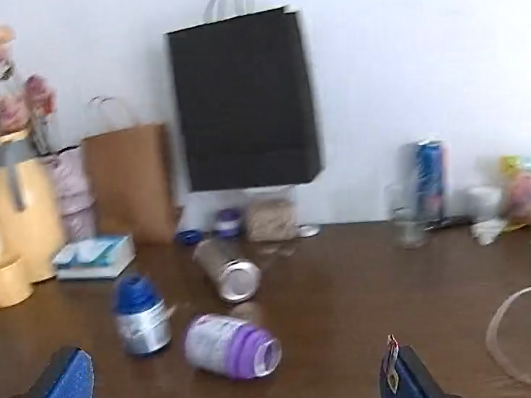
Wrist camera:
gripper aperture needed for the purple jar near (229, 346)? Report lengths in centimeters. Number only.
6.5
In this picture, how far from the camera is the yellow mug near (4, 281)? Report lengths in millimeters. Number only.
739
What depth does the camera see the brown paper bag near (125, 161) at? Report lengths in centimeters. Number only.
95.2
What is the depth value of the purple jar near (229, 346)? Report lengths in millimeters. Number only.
462
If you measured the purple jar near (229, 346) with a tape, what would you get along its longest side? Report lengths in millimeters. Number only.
108
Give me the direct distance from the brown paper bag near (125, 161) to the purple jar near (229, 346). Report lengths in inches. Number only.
24.1
